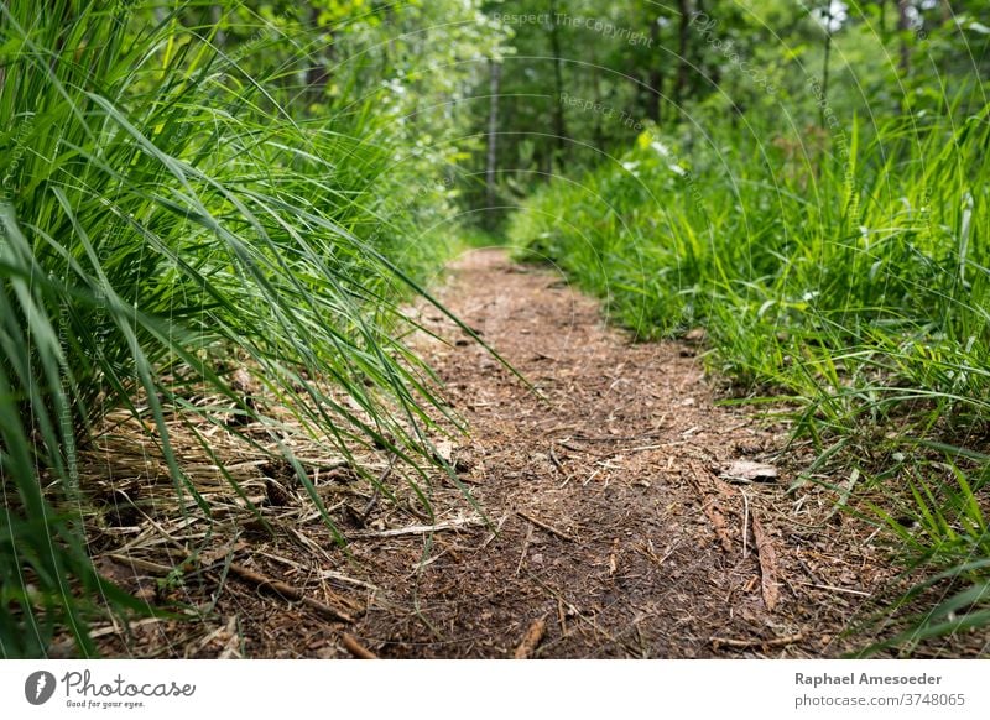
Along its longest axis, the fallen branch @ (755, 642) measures three inches.
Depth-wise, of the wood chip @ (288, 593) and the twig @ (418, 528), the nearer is the wood chip.
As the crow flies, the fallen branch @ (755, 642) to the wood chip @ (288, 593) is seventeen inches.
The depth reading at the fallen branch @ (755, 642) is twenty-six inches.
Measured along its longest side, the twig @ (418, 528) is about six inches.
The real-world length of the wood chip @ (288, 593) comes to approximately five inches.
